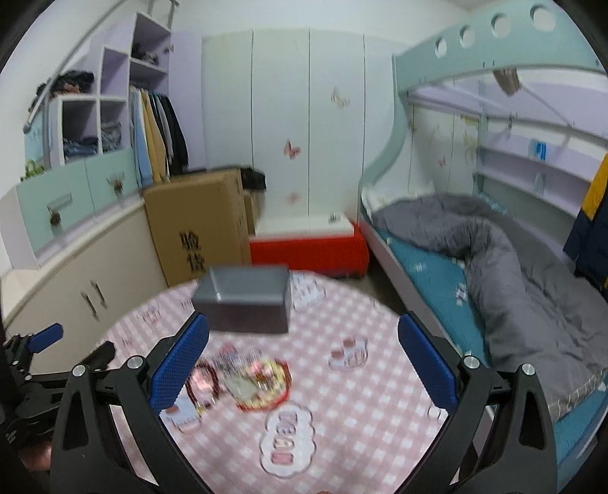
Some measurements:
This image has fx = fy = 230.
Query: Quick one: the cardboard carton at <198, 232> nearer the lens than the red-and-white chest at <308, 243>? Answer yes or no.
Result: Yes
Query: Quick one: the point at <445, 176> or the jewelry at <243, 376>, which is farther out from the camera?
Result: The point at <445, 176>
Query: Tell me the distance from the viewpoint to the grey box at <245, 304>.
Result: 31.1 cm
